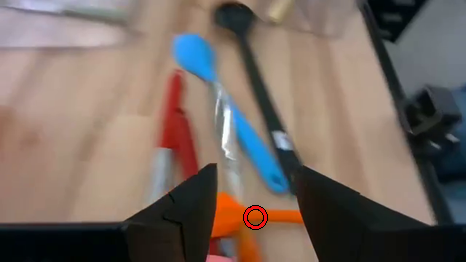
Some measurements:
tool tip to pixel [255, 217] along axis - 8.0 cm
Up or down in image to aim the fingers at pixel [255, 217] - Down
